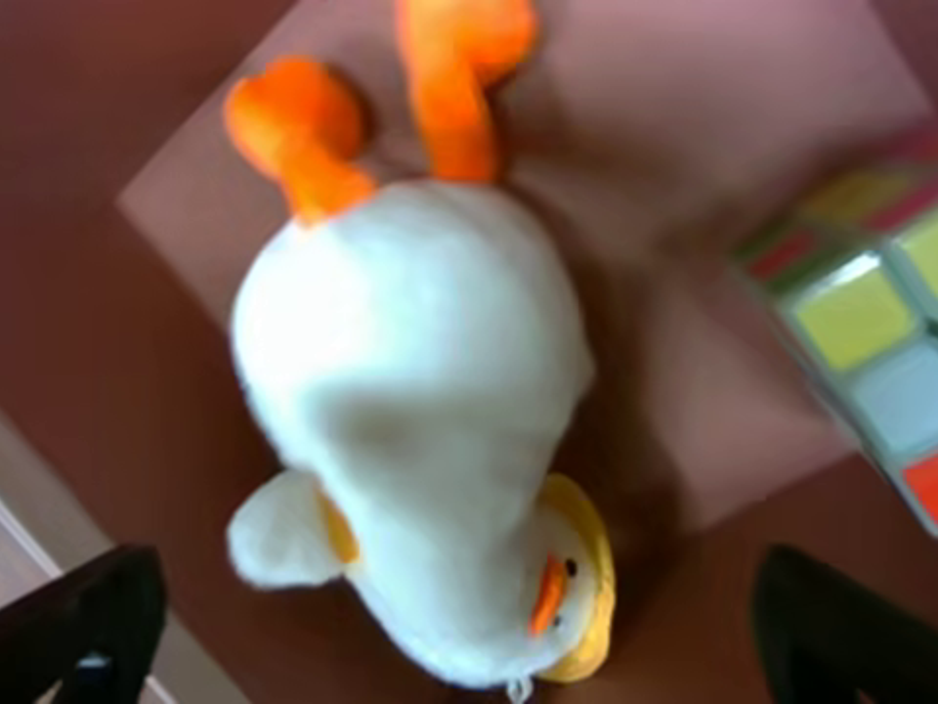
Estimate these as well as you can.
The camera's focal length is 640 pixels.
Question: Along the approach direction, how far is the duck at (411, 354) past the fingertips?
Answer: 39 millimeters

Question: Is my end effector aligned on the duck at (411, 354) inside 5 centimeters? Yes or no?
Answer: yes

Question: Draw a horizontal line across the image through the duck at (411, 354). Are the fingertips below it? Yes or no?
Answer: yes

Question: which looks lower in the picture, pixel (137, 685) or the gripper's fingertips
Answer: pixel (137, 685)

